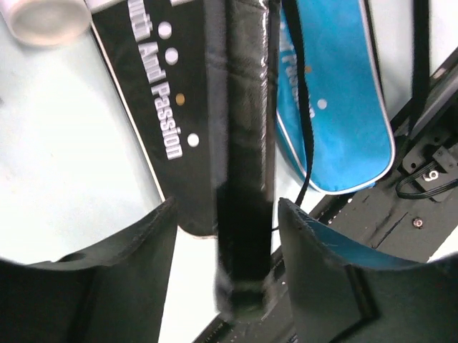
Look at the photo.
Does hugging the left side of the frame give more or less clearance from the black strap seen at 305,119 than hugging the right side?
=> More.
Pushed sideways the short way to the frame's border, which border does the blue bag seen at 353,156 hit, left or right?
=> Right.
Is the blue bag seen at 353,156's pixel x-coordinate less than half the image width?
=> No.
